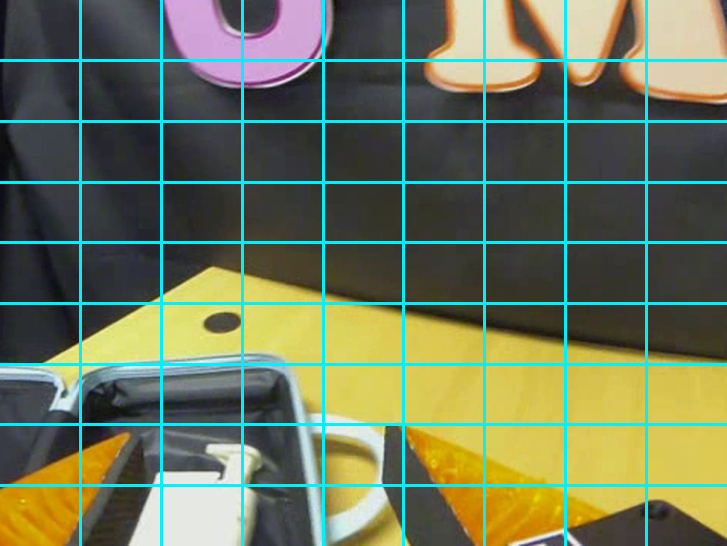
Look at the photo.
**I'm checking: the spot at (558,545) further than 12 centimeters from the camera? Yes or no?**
no

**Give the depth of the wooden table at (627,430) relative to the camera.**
45.1 centimeters

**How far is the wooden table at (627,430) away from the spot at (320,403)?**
34.7 centimeters

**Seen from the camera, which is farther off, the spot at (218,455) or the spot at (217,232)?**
the spot at (217,232)

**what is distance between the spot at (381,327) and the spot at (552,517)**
55.9 centimeters

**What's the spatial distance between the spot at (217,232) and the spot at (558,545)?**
72.5 centimeters

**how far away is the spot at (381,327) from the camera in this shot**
65.6 centimeters

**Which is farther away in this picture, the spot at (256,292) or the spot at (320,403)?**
the spot at (256,292)

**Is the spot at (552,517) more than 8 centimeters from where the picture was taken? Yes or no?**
yes

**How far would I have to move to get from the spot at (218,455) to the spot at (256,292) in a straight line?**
36.6 centimeters

